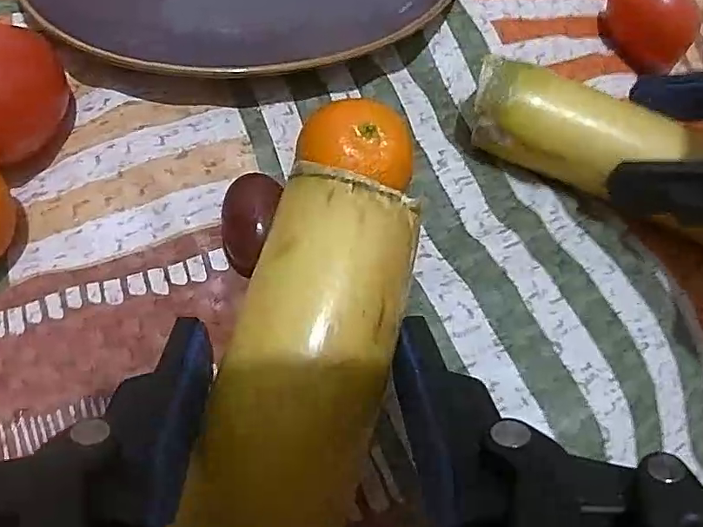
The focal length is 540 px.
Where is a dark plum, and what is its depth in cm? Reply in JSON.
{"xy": [248, 213], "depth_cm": 13.5}
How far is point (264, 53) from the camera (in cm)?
16.7
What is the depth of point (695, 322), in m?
0.132
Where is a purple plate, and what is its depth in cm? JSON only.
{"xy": [305, 2], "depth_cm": 19.3}
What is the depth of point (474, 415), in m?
0.081
